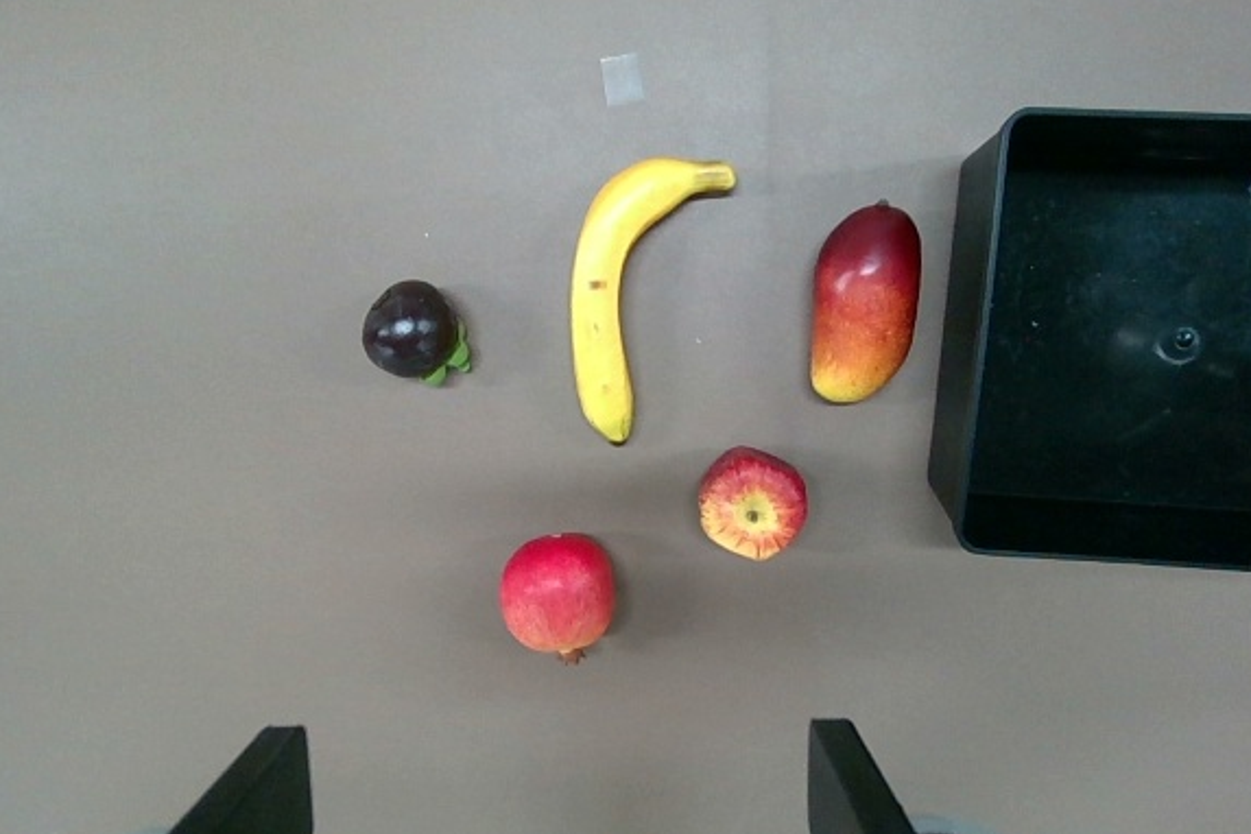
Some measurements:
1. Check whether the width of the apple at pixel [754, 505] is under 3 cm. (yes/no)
No.
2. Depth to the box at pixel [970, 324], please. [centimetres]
Approximately 47.8 cm.
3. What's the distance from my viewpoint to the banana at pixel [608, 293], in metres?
Approximately 0.528 m.
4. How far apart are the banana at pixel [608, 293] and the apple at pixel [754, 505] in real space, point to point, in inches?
Approximately 6.3 in.
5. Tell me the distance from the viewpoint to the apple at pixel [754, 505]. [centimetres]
Approximately 51.7 cm.
